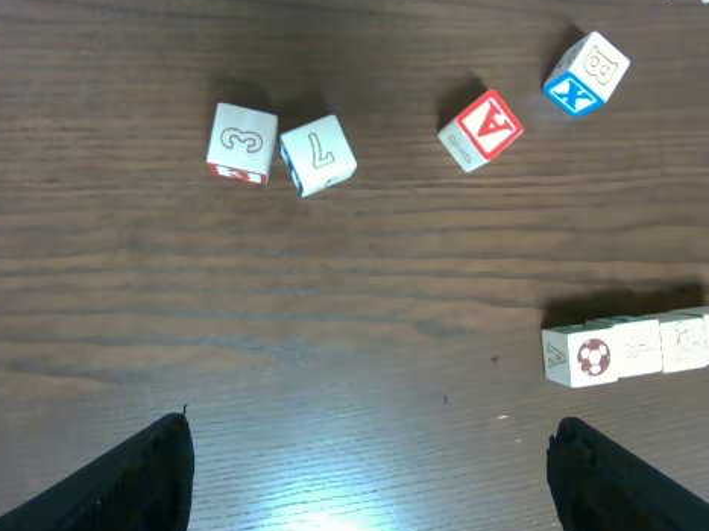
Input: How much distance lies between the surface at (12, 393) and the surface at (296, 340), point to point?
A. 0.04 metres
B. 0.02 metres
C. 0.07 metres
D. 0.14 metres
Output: D
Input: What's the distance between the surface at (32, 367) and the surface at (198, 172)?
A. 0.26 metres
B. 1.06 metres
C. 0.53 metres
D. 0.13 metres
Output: D
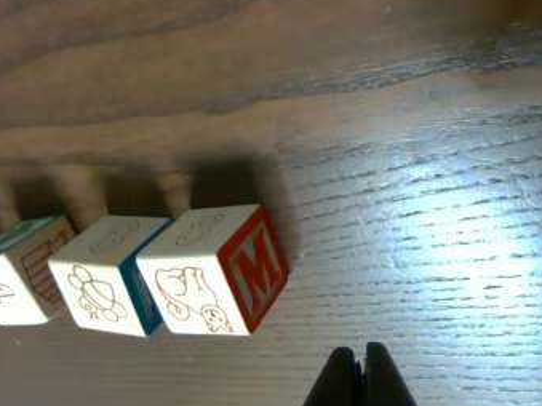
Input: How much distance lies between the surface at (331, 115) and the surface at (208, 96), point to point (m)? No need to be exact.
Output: 0.04 metres
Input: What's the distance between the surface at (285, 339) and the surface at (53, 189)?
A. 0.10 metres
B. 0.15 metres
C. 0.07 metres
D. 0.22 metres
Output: A
